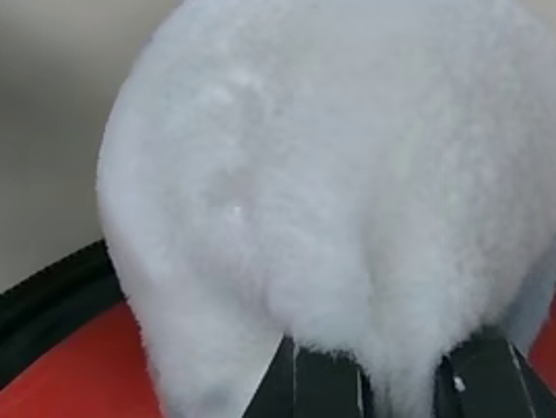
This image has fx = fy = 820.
The spot at [207, 315] lies at roughly 9 cm from the camera.
The spot at [172, 319] lies at roughly 10 cm from the camera.
The spot at [267, 21] lies at roughly 9 cm from the camera.
The spot at [468, 162] lies at roughly 8 cm from the camera.
The spot at [455, 239] lies at roughly 8 cm from the camera.
The spot at [156, 272] lies at roughly 9 cm from the camera.
Going straight from the spot at [497, 327] to the spot at [156, 272] covers 4 cm.
